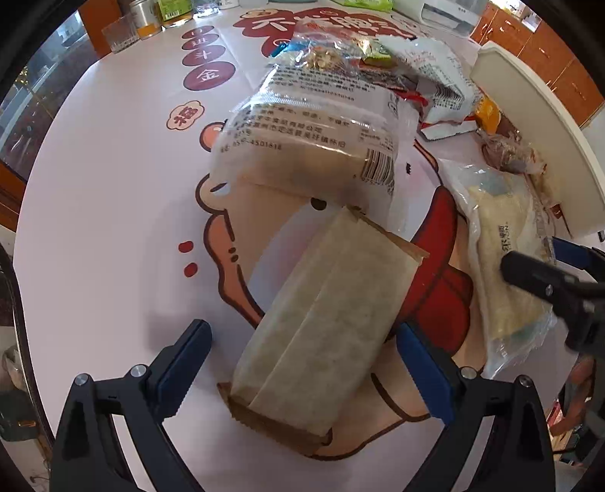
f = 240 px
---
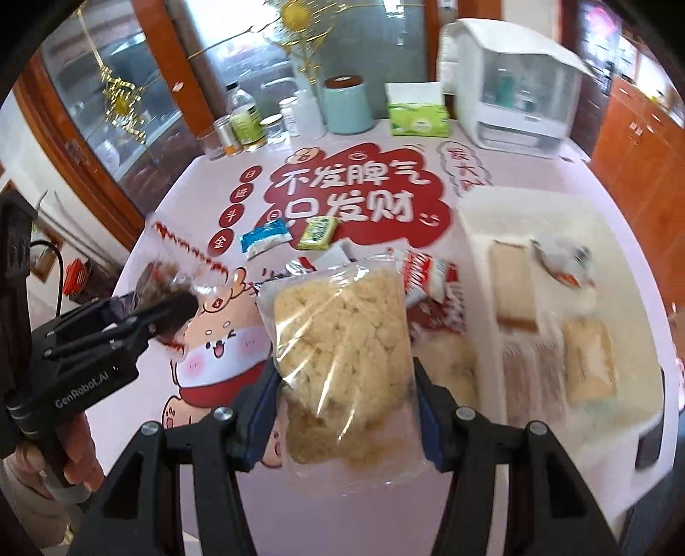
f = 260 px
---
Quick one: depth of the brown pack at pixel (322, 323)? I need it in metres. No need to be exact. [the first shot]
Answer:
~0.11 metres
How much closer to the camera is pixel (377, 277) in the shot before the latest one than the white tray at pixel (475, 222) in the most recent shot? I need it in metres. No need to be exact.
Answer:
0.19 metres
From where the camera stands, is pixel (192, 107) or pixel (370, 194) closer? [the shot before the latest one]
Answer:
pixel (370, 194)
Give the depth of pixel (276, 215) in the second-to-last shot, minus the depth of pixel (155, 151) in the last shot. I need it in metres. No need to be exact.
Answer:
-0.99 metres
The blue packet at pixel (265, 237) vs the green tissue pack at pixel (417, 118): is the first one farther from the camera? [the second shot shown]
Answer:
no
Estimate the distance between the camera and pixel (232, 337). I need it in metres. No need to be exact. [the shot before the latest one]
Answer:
~0.11 metres
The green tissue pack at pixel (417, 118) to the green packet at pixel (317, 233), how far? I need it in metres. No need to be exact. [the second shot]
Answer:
~0.36 metres
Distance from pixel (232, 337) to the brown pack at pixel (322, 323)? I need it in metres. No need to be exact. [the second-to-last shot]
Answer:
~0.05 metres
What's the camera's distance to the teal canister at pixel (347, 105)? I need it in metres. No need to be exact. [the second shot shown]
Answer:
~0.46 metres
